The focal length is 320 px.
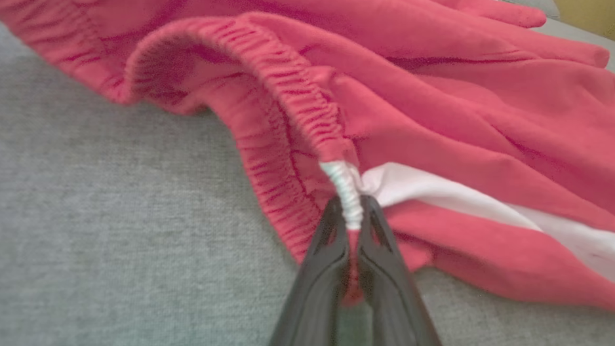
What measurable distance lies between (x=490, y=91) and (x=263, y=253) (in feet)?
0.439

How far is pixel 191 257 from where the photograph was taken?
0.318ft

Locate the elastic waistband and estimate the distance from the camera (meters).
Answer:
(346, 188), 0.093 meters

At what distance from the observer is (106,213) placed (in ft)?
0.330

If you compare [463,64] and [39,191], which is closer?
[39,191]

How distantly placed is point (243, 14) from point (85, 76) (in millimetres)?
55

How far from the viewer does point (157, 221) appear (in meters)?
0.101

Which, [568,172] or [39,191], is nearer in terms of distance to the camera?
[39,191]

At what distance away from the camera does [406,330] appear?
0.058 m

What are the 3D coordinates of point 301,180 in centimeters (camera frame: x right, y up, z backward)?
(-0.2, -0.3, -11.1)

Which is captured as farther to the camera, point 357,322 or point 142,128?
point 142,128

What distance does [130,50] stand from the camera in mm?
115

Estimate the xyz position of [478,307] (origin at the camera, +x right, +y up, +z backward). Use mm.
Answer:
(59, -46, -102)

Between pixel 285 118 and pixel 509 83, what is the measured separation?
0.124 m

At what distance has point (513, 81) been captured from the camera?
0.154 metres

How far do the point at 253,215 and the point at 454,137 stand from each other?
80mm

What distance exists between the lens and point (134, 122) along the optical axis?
0.121 metres

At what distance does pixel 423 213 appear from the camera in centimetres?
10.5
